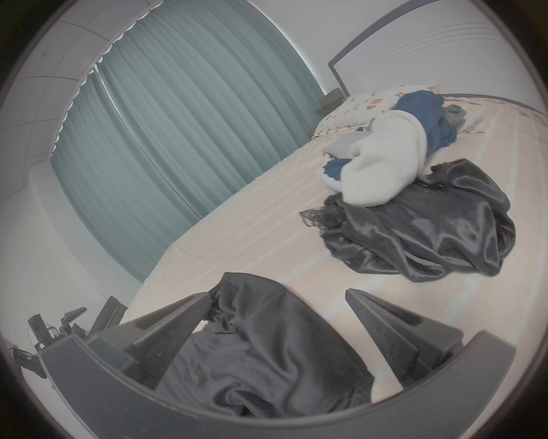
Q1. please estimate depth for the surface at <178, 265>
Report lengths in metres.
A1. 0.585 metres

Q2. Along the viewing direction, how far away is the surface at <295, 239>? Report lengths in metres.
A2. 0.264 metres

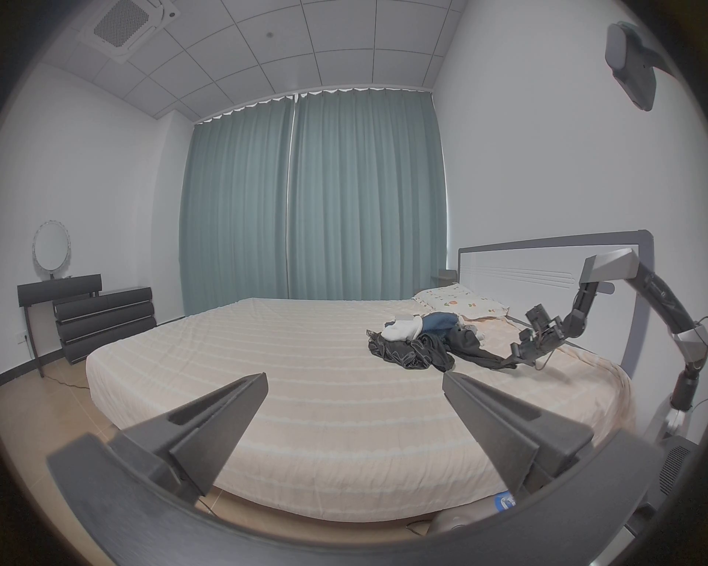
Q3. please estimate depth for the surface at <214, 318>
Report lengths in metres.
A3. 1.030 metres

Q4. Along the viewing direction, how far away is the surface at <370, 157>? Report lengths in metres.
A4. 1.822 metres

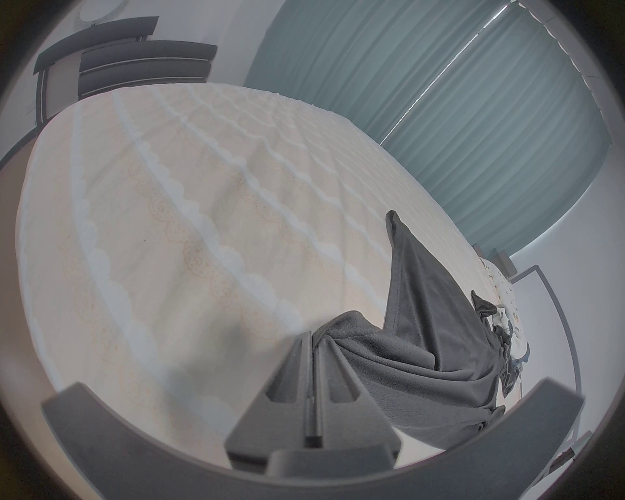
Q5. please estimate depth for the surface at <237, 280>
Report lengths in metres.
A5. 0.108 metres

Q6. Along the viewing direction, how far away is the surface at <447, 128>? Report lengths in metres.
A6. 0.904 metres

